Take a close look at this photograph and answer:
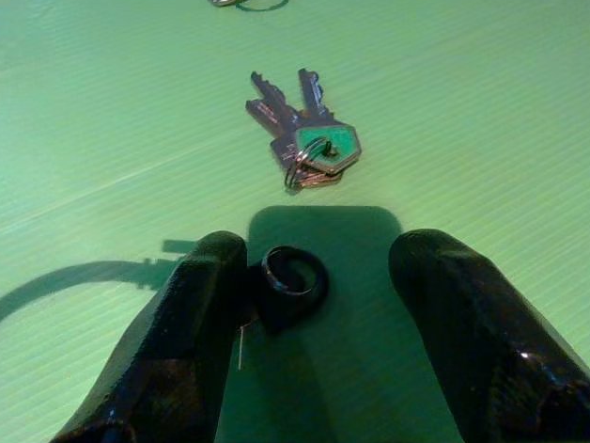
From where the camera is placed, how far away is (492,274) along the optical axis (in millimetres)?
71

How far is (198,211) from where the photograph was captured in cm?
12.3

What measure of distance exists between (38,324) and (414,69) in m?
0.160

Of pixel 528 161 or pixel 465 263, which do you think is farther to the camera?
pixel 528 161

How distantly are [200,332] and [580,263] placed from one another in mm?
120

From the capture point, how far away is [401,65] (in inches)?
6.23

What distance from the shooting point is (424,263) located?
0.278 ft

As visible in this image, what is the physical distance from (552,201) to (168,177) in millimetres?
132

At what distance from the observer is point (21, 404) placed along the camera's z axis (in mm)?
93

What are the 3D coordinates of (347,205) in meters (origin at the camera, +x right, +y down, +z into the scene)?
(0.017, -0.005, 0.124)

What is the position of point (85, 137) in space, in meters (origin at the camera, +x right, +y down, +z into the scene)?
(-0.075, -0.030, 0.136)

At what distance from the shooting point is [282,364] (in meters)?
0.096

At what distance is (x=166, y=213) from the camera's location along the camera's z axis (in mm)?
122

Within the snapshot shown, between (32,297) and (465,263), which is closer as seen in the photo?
(465,263)

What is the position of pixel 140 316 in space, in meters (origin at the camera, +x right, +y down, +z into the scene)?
(-0.028, 0.017, 0.069)

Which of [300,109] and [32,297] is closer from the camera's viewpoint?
[32,297]

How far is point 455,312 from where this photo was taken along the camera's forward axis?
71 millimetres

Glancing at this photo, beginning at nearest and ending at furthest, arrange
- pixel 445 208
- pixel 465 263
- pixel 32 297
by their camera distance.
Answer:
pixel 465 263 < pixel 32 297 < pixel 445 208

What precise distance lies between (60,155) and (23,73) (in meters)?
0.047

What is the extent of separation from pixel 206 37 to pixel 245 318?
122 millimetres

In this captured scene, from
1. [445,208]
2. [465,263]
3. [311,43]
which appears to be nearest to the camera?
[465,263]

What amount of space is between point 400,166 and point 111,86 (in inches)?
4.52

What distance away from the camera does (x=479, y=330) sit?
6.4 centimetres
